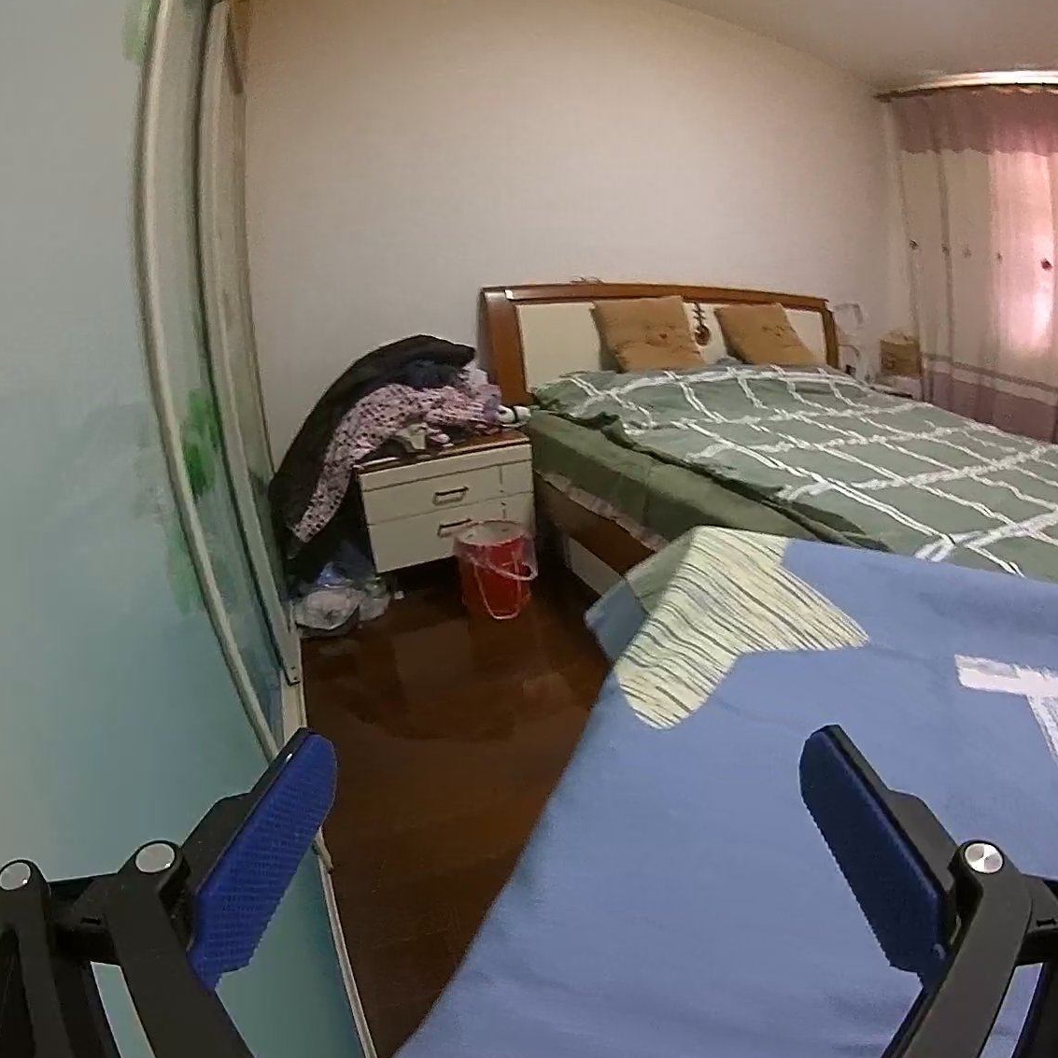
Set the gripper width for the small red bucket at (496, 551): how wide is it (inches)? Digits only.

9.5

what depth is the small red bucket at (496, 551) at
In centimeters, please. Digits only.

174.9

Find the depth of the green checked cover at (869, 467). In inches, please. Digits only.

49.7

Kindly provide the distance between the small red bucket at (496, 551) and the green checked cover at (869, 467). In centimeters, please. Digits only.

109.7

